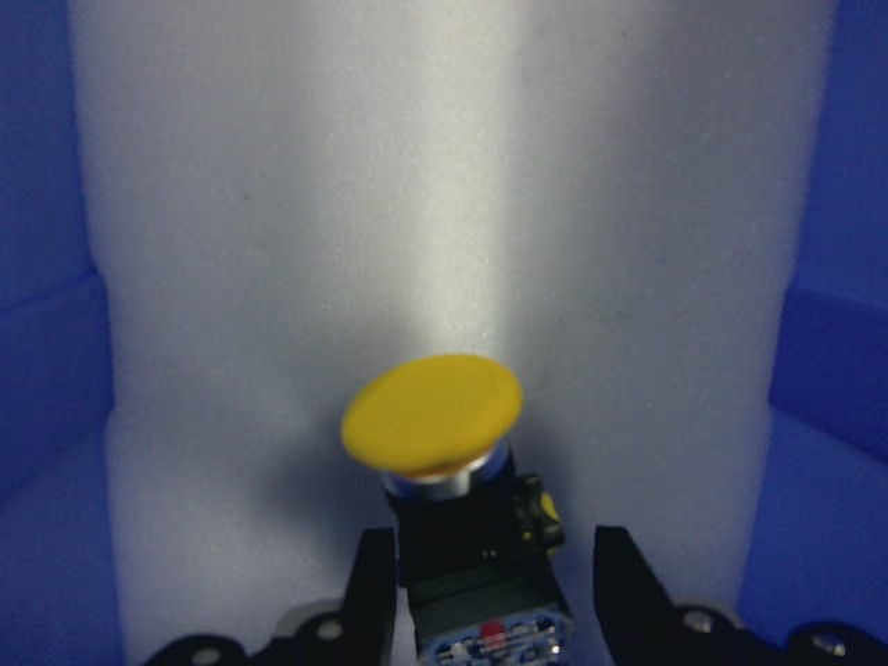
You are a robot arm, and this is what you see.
Question: What's the planar correction from the current tool axis to the yellow button?
Answer: Left 15 millimeters, up 41 millimeters.

Question: What's the depth to the yellow button?
Answer: About 143 millimeters.

